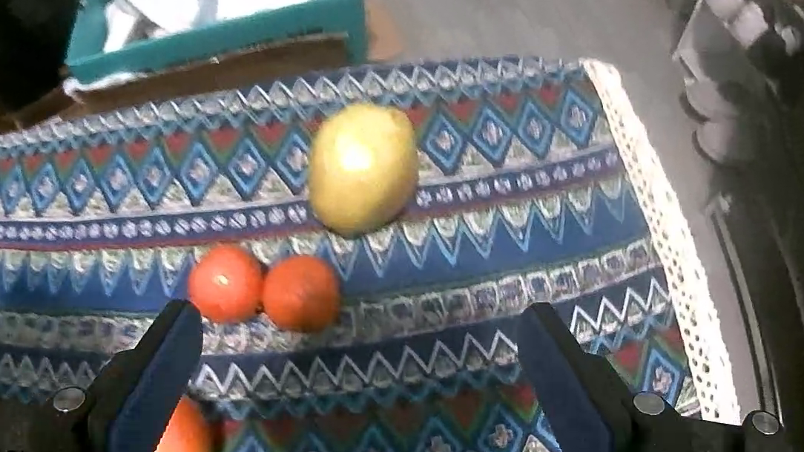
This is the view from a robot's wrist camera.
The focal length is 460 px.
**With the teal box seen at (339, 14) as the destination, does the orange seen at (302, 292) travel closer to the camera or farther from the camera?
A. closer B. farther**
B

**Does the width of the orange seen at (302, 292) exceed 1 inch?
A. Yes B. No**
A

**In image coordinates, must the orange seen at (302, 292) move up or down to reach the teal box seen at (339, 14)?
A. down B. up**
B

